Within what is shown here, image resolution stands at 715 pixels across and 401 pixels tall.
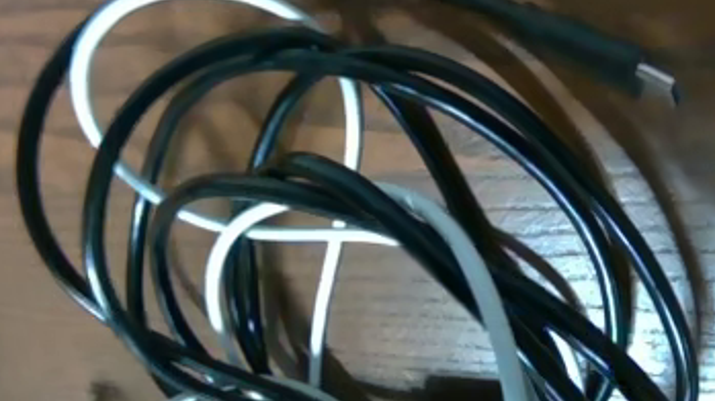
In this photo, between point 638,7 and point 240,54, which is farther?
point 240,54

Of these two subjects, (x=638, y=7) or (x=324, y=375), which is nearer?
(x=638, y=7)

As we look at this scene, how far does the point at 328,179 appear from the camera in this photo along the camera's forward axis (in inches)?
5.04

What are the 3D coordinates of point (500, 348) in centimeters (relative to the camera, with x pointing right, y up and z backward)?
(2.6, -2.7, -11.6)

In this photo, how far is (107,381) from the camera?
24.0 centimetres

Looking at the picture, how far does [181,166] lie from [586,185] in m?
0.11

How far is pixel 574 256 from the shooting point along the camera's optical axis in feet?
0.44

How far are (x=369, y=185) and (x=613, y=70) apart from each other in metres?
0.05

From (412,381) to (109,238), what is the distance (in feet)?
0.35

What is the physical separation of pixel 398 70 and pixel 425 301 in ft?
0.18

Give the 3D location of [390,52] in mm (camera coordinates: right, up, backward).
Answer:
(7, 29, -136)

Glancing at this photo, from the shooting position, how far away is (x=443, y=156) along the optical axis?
145mm

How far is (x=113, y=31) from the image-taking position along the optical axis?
0.618ft

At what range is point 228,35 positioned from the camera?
153mm

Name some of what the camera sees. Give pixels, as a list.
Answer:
- tangled cables (468, 328)

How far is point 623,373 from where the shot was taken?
11.3 centimetres

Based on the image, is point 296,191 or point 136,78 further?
point 136,78

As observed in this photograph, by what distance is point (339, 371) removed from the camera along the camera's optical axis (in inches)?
7.09
